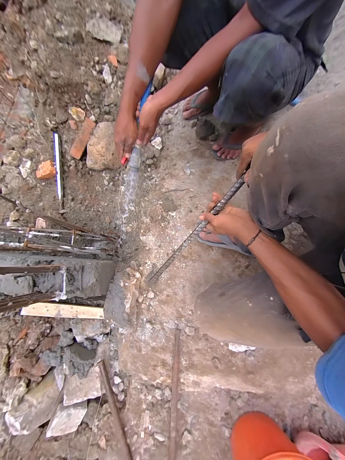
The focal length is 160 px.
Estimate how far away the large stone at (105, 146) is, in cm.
77.9
